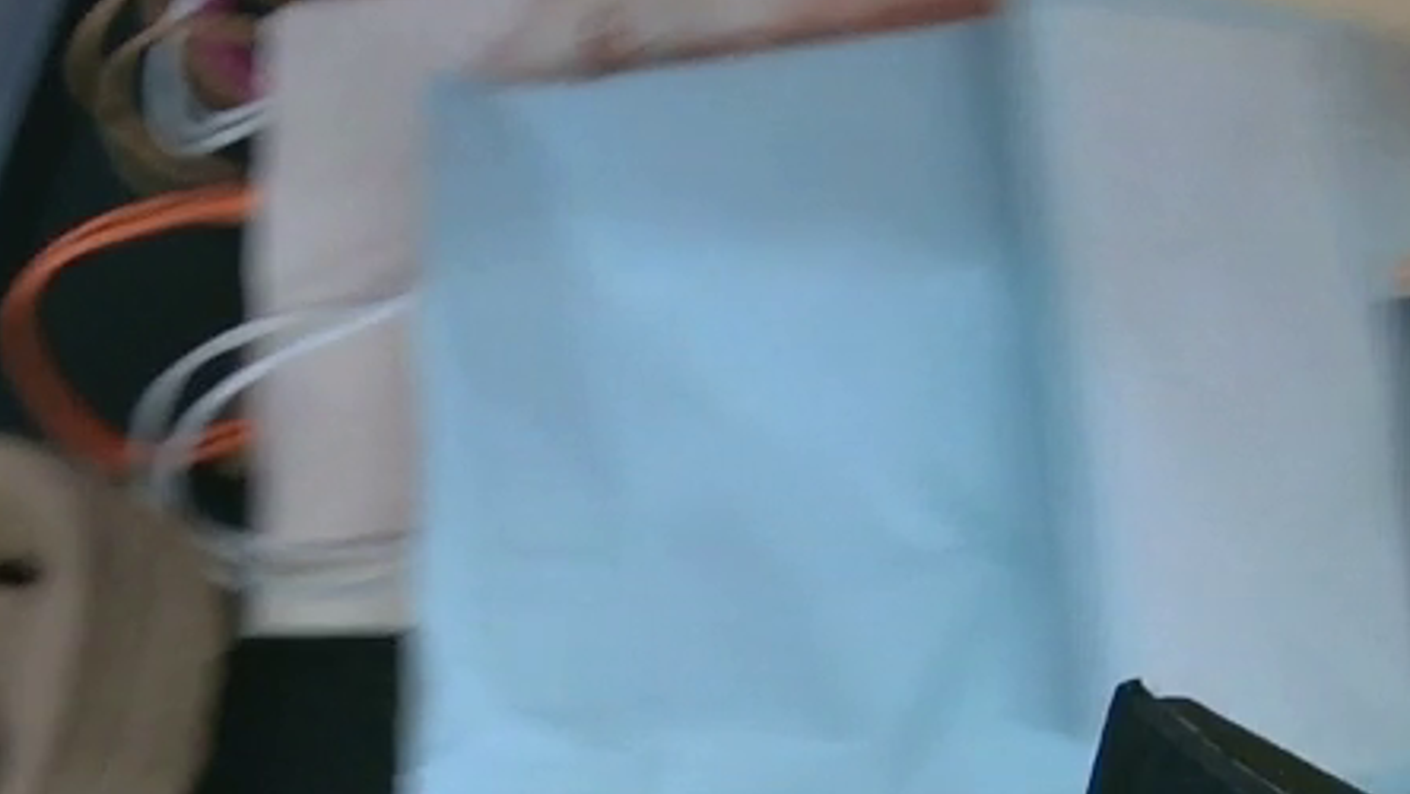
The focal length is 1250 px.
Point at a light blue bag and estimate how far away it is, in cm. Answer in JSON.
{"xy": [760, 557], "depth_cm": 32.6}
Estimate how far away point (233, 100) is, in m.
0.46
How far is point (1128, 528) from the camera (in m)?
0.29
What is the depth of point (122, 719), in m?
0.31
